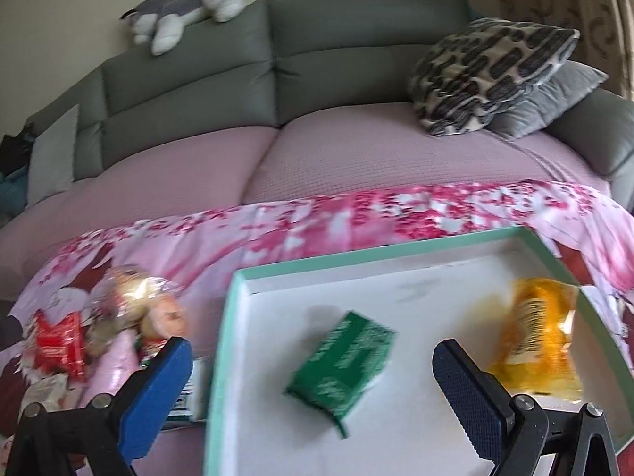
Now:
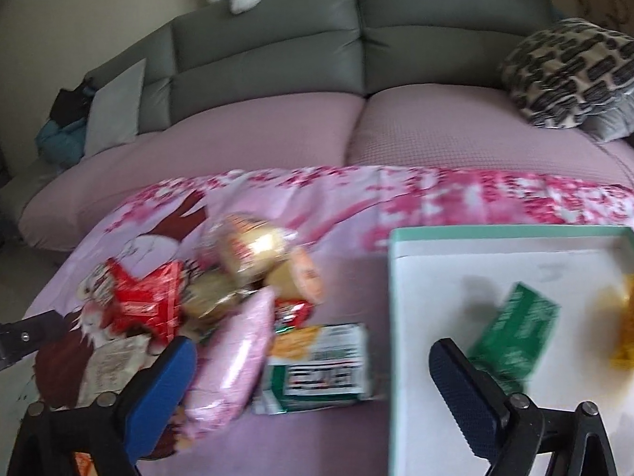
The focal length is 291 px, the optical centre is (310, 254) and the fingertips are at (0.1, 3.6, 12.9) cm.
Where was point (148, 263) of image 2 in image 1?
[67, 312]
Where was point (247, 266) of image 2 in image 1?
[123, 313]
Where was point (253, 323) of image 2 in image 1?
[117, 360]
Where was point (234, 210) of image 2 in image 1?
[128, 262]
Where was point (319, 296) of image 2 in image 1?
[181, 334]
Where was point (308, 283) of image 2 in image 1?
[168, 324]
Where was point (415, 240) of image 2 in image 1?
[262, 277]
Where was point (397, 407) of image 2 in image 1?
[214, 428]
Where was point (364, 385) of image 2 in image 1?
[194, 409]
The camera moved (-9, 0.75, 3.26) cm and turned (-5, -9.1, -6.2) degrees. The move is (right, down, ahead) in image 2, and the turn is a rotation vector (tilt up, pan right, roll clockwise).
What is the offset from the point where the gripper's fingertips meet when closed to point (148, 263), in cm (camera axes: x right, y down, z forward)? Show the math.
Match in image 1: (67, 312)
Lens distortion: too large to triangulate
Depth by eye ~ 29.2 cm
Right of the camera ~ -18.2 cm
Down from the camera ~ 1.0 cm
From the fingertips = (right, down, depth) - fingertips = (-18.2, 1.0, 29.2) - (0.1, 3.6, 12.9) = (-18.3, -2.6, 16.3) cm
Between the fingers? no
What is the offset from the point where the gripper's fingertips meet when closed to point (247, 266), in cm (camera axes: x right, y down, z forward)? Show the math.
Match in image 1: (123, 313)
Lens distortion: too large to triangulate
Depth by eye ~ 22.4 cm
Right of the camera = (x - centre x) * depth / focal length = (247 - 310) * 22.4 / 291 = -4.8 cm
Down from the camera = (y - centre y) * depth / focal length = (266 - 254) * 22.4 / 291 = 0.9 cm
From the fingertips = (right, down, depth) - fingertips = (-4.8, 0.9, 22.4) - (0.1, 3.6, 12.9) = (-4.9, -2.7, 9.5) cm
Between the fingers? no
